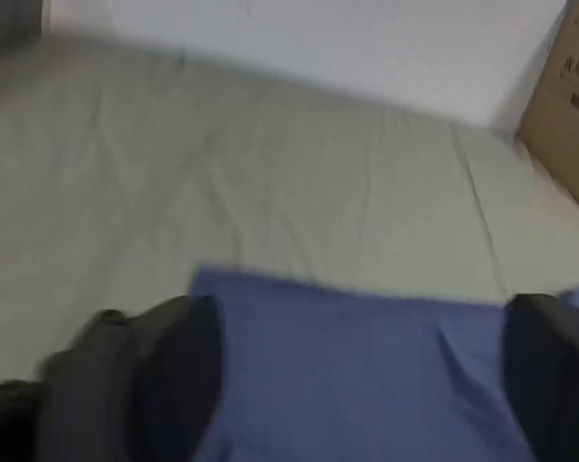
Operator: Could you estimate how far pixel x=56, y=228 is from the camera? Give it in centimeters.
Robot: 44.1 centimeters
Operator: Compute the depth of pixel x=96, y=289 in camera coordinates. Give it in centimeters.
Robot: 39.8 centimeters
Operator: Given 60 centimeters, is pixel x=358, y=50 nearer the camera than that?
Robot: no
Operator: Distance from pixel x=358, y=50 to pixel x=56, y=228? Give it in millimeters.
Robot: 881 millimeters
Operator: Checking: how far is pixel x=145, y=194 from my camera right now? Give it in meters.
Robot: 0.531 meters
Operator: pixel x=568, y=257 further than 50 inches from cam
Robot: no
